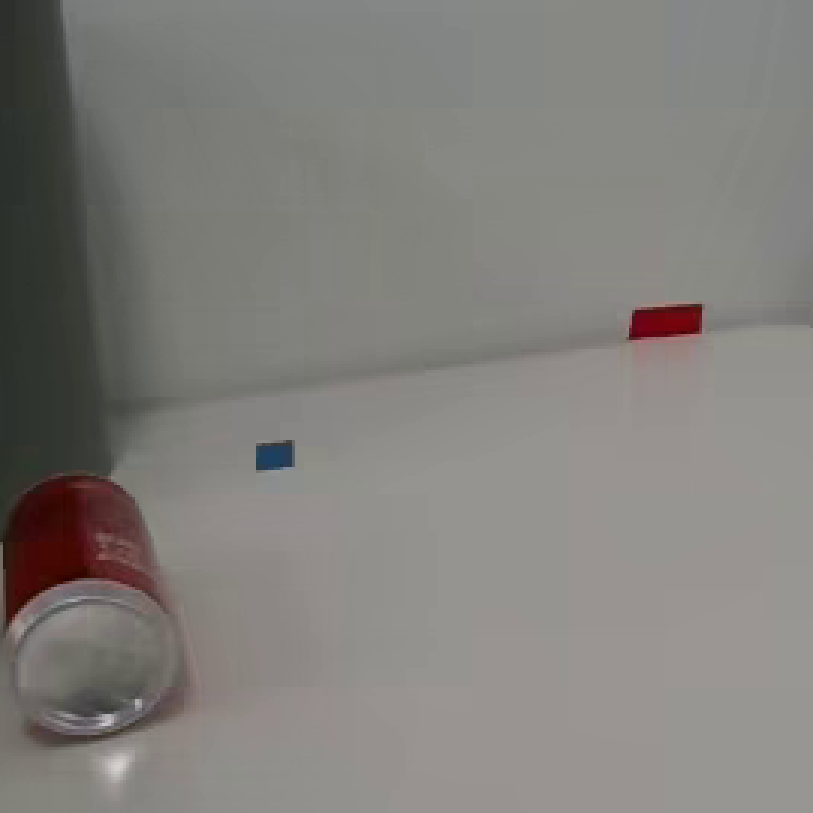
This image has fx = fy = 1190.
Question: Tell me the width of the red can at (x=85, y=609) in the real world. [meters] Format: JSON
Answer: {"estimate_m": 0.050}

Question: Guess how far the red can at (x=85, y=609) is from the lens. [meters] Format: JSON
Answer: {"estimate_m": 0.348}

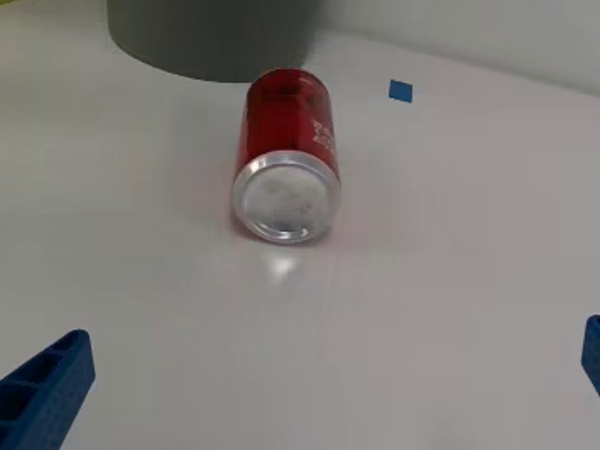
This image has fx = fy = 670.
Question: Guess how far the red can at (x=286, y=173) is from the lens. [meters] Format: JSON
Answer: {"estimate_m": 0.309}

